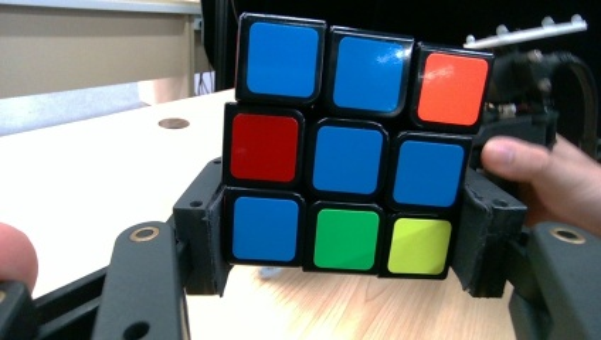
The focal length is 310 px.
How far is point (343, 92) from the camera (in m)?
0.077
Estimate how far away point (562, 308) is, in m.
0.051
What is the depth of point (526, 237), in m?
0.074
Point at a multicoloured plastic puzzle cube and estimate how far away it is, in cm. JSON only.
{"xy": [353, 115], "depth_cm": 7.9}
